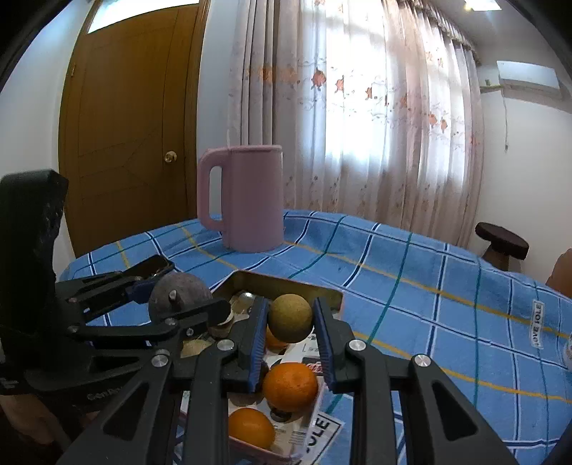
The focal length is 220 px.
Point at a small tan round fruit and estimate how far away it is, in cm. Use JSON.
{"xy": [290, 317], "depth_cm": 10.8}
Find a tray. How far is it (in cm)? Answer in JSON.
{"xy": [286, 284], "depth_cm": 27.6}
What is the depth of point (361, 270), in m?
0.376
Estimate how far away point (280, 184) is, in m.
0.436
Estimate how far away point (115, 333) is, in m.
0.076
